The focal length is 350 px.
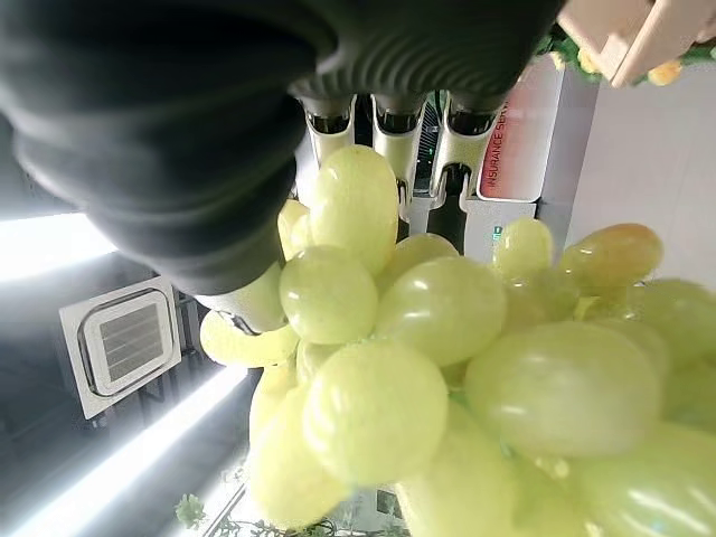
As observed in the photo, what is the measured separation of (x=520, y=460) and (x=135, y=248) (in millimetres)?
86

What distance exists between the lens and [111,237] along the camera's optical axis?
0.203 ft

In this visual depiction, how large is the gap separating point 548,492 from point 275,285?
0.072m

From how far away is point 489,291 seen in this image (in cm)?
7.2

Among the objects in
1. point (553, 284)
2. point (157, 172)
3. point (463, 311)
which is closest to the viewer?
point (157, 172)

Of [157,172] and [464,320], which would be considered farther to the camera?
[464,320]

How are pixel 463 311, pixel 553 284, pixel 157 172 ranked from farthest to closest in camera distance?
1. pixel 553 284
2. pixel 463 311
3. pixel 157 172

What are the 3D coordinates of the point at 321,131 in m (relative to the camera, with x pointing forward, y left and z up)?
(0.138, 0.008, 0.060)

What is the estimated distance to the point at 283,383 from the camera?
0.103 metres

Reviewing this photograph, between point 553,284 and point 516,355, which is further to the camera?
point 553,284

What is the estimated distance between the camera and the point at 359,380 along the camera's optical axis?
64 mm

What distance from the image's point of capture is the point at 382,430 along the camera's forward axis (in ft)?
0.200

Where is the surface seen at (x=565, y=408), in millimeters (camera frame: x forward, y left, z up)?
(61, -38, -21)

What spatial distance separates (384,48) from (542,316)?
0.071m

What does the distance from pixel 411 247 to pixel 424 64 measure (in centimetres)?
4.7

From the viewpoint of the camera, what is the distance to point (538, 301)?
9.6 centimetres

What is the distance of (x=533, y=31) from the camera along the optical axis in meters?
0.071

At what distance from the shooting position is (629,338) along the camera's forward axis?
0.074m

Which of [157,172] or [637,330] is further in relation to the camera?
[637,330]

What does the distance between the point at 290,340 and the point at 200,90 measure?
0.070 m

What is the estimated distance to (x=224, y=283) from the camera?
7.5 centimetres

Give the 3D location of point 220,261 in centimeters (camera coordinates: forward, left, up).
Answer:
(6.8, 2.3, 0.5)

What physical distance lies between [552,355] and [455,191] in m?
0.104
